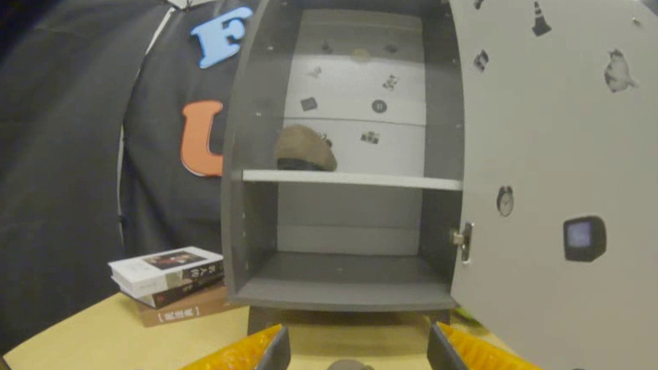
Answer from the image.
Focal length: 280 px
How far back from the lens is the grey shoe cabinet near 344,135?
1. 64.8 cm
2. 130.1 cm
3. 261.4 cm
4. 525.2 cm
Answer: 1
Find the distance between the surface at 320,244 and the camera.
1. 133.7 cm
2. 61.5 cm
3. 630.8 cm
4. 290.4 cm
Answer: 2
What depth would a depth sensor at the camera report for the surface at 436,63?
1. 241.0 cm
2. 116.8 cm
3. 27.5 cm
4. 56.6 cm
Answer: 4
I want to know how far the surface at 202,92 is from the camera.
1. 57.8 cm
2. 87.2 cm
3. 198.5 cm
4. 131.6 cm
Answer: 2
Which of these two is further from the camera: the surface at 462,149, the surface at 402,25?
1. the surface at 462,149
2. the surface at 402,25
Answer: 2
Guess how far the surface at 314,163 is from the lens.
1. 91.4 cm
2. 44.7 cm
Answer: 2
